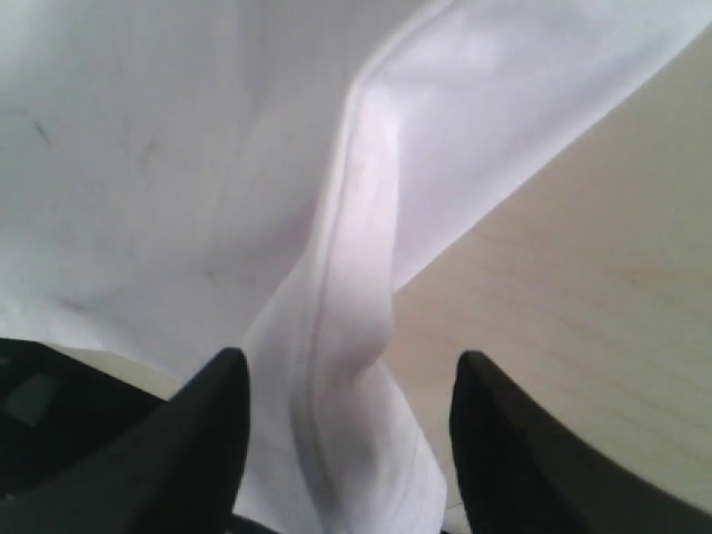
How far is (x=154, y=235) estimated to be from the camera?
17.3cm

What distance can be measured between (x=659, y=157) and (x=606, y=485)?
0.207 ft

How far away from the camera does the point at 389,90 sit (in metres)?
0.12

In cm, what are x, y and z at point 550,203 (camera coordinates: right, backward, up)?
(4.2, -11.7, 0.9)

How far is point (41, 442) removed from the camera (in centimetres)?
26.5

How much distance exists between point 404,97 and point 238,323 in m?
0.10

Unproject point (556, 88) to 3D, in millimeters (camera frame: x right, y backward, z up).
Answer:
(38, -105, 30)

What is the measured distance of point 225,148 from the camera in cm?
14.4

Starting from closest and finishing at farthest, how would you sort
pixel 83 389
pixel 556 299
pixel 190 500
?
pixel 190 500 < pixel 556 299 < pixel 83 389

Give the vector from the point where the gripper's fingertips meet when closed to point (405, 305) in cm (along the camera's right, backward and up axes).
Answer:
(1.4, -2.7, 1.5)

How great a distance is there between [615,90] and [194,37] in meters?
0.09

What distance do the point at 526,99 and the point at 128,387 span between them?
19.8cm

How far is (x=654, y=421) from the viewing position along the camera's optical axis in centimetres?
13.5

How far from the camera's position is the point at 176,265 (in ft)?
0.58

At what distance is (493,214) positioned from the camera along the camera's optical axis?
0.12 meters

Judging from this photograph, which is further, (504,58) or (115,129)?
(115,129)

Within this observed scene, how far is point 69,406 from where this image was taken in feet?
0.84

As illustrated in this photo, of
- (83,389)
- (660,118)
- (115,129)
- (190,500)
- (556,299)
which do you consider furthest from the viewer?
(83,389)

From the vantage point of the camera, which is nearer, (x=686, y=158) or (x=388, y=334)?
(x=686, y=158)

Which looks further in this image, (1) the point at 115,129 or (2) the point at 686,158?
(1) the point at 115,129

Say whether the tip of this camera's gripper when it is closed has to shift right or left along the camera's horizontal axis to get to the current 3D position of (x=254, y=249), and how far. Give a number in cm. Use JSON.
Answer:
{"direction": "left", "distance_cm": 2.8}

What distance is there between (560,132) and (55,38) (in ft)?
0.43

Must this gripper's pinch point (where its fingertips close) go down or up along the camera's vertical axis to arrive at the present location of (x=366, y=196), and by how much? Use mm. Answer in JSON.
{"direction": "up", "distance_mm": 42}

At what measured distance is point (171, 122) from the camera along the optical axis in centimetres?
14.7

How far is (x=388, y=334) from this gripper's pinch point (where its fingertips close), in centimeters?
3.2

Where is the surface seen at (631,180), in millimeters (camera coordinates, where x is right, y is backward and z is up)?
(54, -108, 12)

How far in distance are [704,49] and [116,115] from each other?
139 mm
